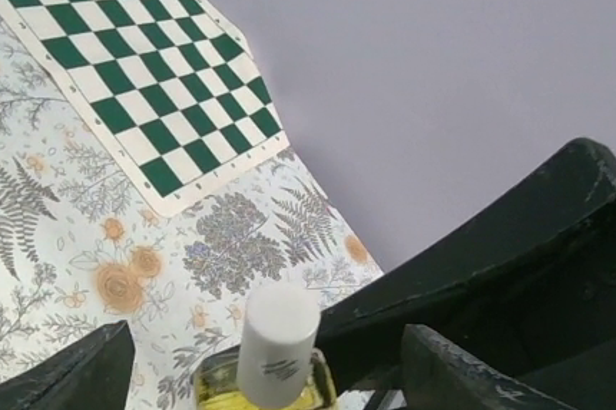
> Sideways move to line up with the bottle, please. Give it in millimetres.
right: 1
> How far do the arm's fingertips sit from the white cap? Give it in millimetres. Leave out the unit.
26
